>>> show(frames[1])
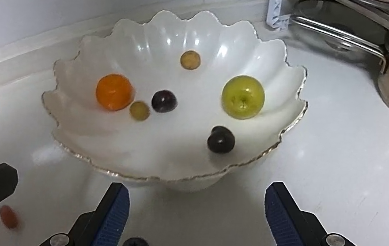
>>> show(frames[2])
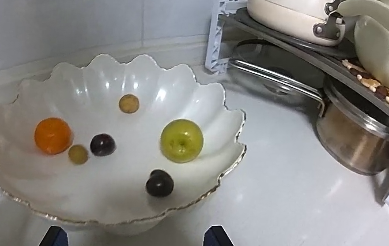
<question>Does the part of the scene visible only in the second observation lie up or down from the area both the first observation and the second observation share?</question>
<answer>up</answer>
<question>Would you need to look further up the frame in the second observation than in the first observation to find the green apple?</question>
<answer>no</answer>
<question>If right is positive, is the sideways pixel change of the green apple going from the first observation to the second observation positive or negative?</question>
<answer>negative</answer>
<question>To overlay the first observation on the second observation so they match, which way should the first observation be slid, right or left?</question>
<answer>left</answer>
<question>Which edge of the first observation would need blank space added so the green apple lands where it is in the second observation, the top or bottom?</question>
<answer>top</answer>
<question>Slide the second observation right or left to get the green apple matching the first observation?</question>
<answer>right</answer>
